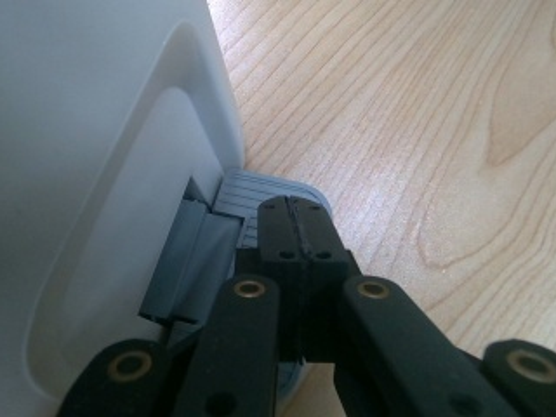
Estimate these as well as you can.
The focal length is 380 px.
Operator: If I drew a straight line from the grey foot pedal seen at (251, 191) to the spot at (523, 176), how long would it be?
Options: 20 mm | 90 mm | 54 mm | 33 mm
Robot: 90 mm
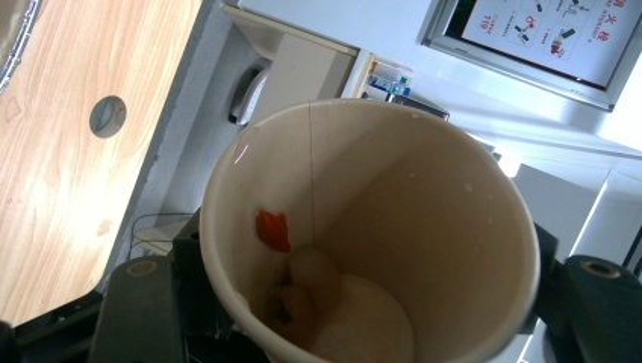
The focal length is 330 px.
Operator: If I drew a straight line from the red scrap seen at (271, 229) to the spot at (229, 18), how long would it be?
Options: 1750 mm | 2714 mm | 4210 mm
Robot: 1750 mm
